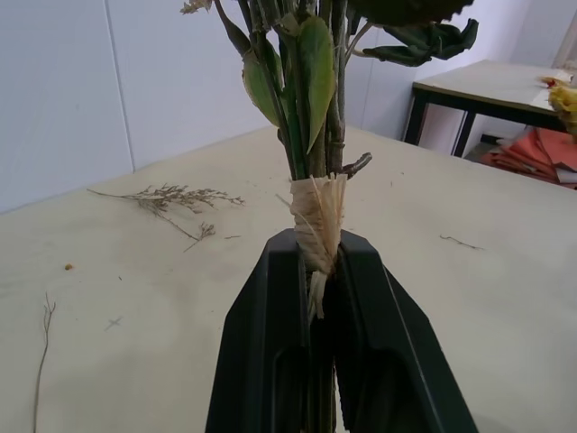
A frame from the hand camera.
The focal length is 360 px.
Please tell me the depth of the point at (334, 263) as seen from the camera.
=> About 3.1 inches.
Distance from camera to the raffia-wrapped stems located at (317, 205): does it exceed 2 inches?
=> Yes.
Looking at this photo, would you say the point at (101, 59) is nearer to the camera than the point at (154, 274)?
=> No.
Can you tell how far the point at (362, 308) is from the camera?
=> The depth is 2.5 inches.
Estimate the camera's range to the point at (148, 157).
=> 21.9 inches or so.
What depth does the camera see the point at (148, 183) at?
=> About 20.5 inches.
